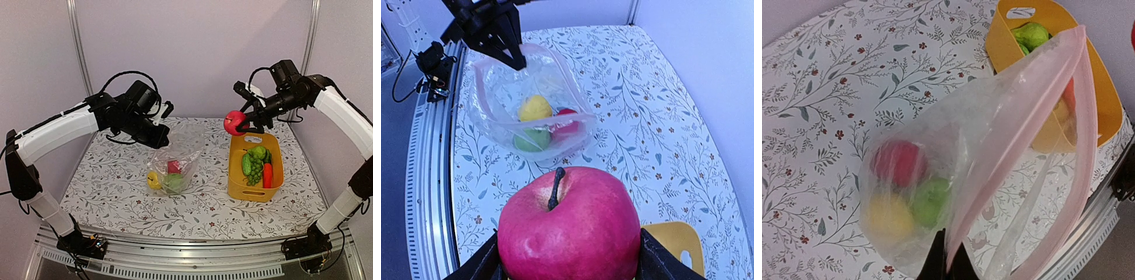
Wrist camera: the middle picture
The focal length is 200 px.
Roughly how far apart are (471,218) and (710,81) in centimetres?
71.2

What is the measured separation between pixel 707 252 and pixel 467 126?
0.675 metres

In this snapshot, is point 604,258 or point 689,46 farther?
point 689,46

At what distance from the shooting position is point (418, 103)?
500 mm

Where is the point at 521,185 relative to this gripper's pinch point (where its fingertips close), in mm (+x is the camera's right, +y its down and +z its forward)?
(-100, 48, 314)

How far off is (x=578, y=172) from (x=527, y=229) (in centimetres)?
3.8

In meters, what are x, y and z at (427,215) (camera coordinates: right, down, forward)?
(-0.327, 0.178, 0.357)

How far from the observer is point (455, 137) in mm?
453

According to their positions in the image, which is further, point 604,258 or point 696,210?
point 696,210

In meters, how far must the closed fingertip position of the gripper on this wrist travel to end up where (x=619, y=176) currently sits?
0.351

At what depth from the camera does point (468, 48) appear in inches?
24.61

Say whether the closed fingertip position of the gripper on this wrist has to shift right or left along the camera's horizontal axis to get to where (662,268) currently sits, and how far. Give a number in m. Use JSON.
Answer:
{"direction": "right", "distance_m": 0.033}

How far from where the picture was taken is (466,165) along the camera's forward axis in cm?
42.1

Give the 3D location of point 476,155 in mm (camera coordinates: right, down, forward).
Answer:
(-215, 41, 433)

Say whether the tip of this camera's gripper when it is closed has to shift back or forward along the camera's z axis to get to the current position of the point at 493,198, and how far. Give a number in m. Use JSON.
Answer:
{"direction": "forward", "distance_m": 0.298}

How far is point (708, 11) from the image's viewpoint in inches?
14.84

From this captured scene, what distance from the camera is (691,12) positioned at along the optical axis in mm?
439

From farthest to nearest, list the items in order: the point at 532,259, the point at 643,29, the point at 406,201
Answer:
1. the point at 643,29
2. the point at 406,201
3. the point at 532,259

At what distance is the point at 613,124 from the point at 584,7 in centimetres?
52.6

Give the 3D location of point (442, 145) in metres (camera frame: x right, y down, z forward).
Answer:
(-0.324, 0.016, 0.441)

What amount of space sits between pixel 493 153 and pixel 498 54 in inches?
10.58

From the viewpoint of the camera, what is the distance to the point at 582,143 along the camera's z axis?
0.458 meters

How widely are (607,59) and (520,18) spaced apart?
37.1cm

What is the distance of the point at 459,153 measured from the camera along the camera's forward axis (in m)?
0.434

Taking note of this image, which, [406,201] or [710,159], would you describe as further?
[710,159]

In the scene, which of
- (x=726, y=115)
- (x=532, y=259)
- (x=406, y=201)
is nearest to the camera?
(x=532, y=259)

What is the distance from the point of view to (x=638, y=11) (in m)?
0.693
